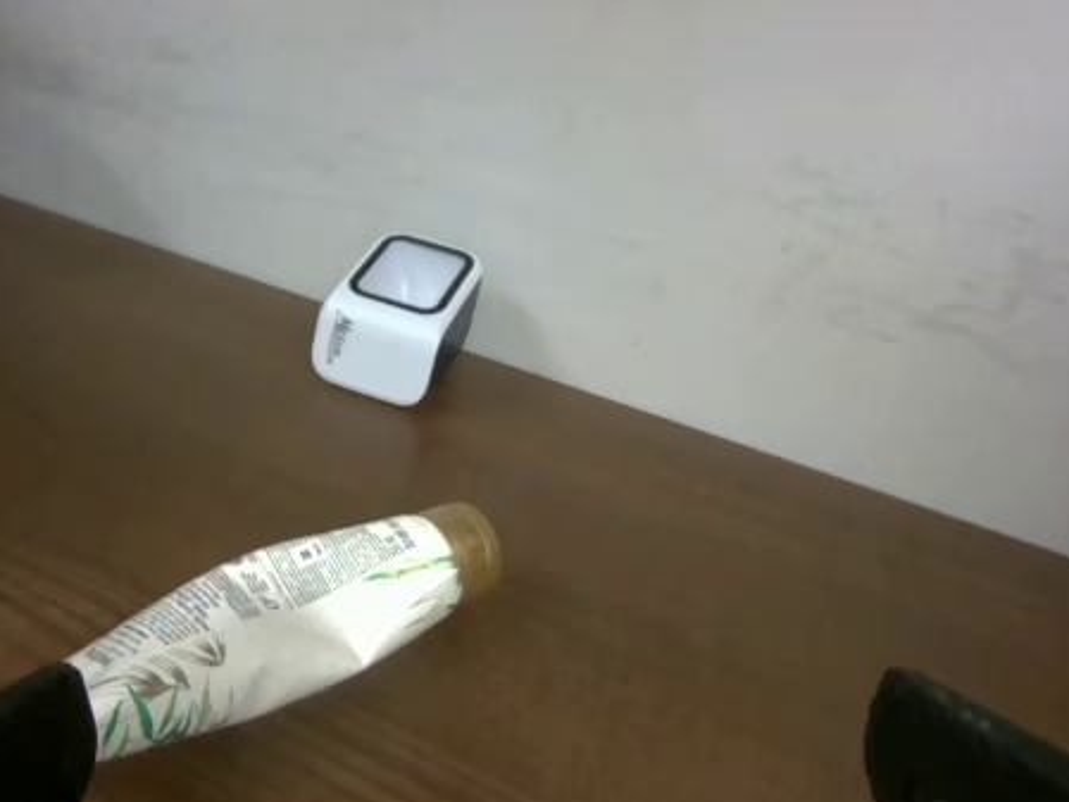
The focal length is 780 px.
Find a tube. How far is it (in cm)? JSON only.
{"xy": [315, 605], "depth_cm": 30.5}
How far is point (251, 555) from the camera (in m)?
0.32
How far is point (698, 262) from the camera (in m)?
0.58
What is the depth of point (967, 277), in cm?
52.0
